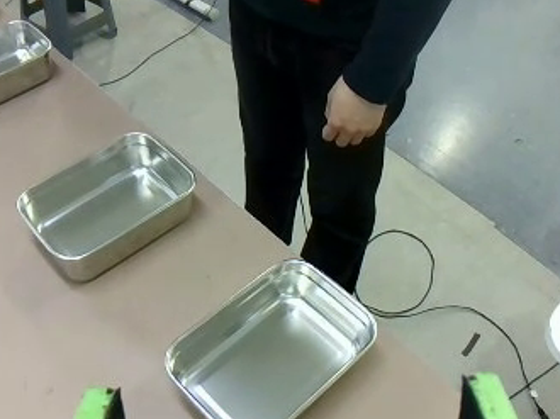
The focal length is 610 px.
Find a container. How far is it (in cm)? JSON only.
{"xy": [99, 211], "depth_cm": 71.6}
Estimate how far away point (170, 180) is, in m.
0.718
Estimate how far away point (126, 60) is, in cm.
242.3
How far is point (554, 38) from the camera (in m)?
2.709
